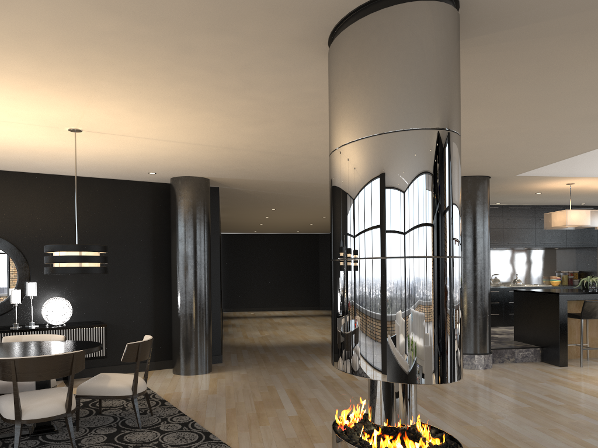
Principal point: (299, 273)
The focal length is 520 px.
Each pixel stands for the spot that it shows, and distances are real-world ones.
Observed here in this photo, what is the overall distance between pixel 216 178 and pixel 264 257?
1087 cm

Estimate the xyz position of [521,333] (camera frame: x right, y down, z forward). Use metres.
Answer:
(3.60, 0.98, 8.33)

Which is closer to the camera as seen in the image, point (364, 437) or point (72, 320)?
point (364, 437)

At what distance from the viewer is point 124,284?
7268 millimetres

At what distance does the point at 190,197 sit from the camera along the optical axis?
7.06 metres

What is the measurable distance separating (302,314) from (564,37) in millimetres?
14173

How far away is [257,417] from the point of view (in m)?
5.00

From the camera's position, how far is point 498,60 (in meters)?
3.24

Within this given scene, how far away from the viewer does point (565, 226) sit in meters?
7.75

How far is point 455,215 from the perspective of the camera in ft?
8.00

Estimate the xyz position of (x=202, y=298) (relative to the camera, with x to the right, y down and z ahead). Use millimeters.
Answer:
(-1332, 355, 7145)

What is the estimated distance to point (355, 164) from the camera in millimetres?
2584

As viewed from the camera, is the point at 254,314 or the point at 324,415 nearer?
the point at 324,415

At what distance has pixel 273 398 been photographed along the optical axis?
226 inches

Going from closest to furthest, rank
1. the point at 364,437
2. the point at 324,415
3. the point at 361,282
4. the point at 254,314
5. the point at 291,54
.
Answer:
1. the point at 361,282
2. the point at 364,437
3. the point at 291,54
4. the point at 324,415
5. the point at 254,314

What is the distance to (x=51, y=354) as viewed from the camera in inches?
155

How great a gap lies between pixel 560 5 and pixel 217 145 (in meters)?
3.52

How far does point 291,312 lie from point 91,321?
10.6 m

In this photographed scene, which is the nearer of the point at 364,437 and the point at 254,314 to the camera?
the point at 364,437

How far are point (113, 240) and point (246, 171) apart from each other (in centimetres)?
213

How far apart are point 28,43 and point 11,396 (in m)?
2.71

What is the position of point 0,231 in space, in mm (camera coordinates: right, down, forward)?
(-3759, -523, 6500)

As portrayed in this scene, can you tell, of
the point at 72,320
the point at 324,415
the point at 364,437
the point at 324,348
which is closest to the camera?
the point at 364,437
